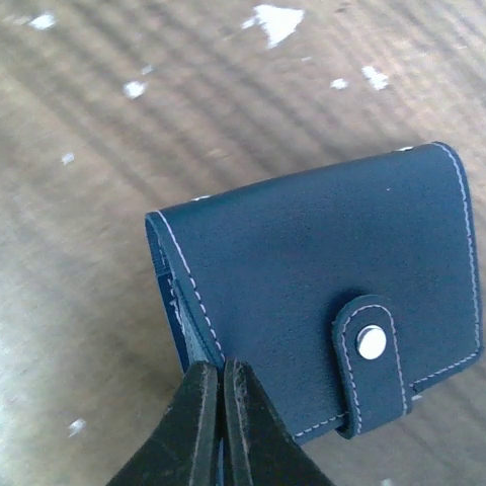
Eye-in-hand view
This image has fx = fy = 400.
Q1. Would a 6 centimeters slot accommodate the card holder located at (x=331, y=277) widthwise? Answer in JSON.
A1. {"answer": false}

Q2. Let me know the depth of the card holder located at (x=331, y=277). (Unit: cm) Answer in JSON.
A2. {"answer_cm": 10.3}

